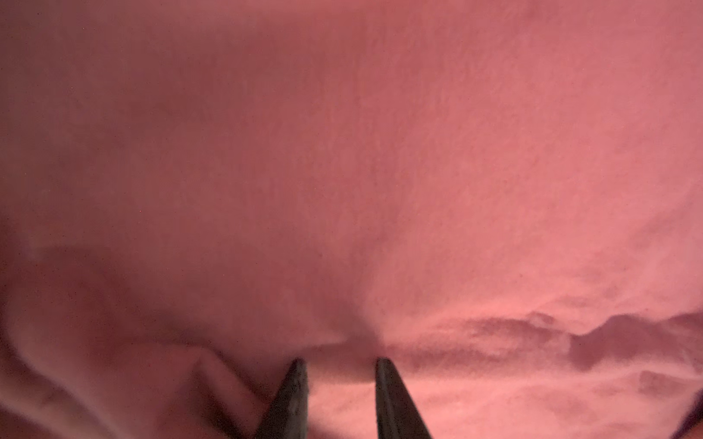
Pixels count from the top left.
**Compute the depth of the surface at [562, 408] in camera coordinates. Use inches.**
The depth is 4.9 inches.

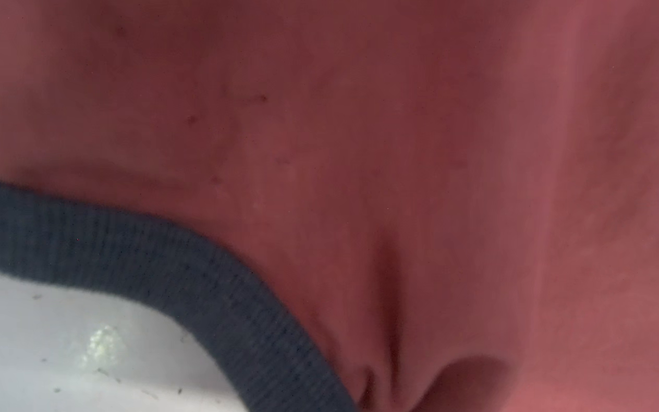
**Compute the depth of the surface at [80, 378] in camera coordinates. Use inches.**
The depth is 3.6 inches.

